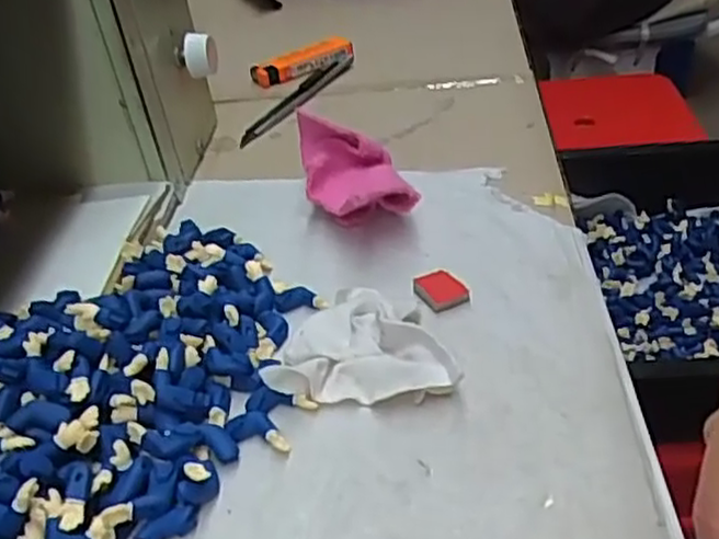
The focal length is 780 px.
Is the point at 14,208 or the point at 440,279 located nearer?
the point at 440,279

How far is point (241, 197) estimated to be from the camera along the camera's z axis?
0.453m

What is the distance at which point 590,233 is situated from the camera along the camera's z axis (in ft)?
2.459

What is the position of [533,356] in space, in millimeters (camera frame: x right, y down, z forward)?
(72, 36, 320)

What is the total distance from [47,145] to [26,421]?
0.648 ft

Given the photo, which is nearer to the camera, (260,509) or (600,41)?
(260,509)

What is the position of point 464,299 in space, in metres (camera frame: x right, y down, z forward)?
(0.047, 0.014, 0.352)

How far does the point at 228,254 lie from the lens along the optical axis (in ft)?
1.282

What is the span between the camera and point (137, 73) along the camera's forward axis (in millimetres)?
408

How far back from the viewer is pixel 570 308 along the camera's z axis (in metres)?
0.342

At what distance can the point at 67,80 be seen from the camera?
0.413m

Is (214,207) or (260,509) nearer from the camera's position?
(260,509)

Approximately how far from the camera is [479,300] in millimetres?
351

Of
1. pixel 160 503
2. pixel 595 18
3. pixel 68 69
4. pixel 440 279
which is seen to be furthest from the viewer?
pixel 595 18

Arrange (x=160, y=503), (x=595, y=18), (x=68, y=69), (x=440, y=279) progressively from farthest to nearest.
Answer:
(x=595, y=18)
(x=68, y=69)
(x=440, y=279)
(x=160, y=503)

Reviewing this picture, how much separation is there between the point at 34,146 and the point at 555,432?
0.321 m

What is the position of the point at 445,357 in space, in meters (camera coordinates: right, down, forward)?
(0.035, 0.036, 0.315)

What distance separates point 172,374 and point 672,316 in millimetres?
477

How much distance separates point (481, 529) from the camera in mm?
260

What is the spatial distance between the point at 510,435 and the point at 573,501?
0.117 ft

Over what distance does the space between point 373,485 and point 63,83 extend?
0.900ft

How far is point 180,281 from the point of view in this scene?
36.8 centimetres

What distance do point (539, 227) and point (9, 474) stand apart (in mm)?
258
